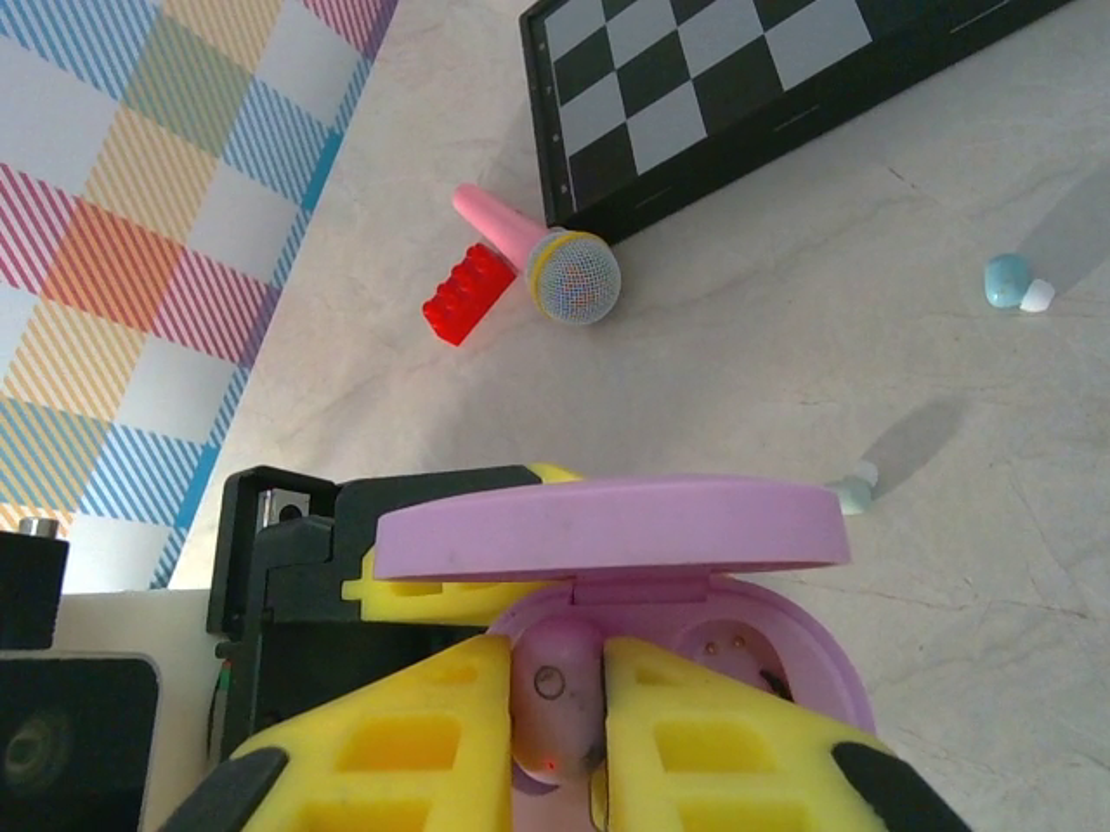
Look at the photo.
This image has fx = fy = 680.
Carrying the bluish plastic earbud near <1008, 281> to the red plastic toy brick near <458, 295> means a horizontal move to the left in the frame.
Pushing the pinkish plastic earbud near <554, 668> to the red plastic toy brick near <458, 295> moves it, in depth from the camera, farther
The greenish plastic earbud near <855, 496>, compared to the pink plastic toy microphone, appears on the right side in the image.
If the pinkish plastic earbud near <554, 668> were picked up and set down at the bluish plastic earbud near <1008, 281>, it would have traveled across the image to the right.
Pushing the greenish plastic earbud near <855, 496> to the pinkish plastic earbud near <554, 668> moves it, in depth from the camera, closer
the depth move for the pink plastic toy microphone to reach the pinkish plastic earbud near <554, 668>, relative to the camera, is closer
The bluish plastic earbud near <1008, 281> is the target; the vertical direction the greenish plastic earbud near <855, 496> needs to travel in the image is up.
